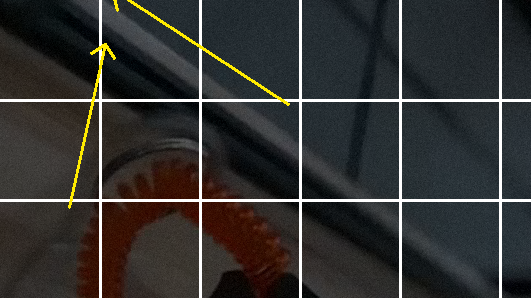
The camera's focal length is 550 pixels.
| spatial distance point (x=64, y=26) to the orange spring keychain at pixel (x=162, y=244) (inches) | 4.5 |
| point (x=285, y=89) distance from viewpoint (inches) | 65.1 |
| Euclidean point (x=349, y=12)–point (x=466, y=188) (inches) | 34.6 |
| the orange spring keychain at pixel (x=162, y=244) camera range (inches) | 11.0 |
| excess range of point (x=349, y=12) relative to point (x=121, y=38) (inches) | 68.5 |
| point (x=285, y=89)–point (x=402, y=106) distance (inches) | 24.1 |
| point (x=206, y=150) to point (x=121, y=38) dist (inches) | 3.2 |
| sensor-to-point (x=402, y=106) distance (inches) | 81.9 |
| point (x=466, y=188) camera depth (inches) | 91.0 |
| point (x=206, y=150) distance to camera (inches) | 12.1 |
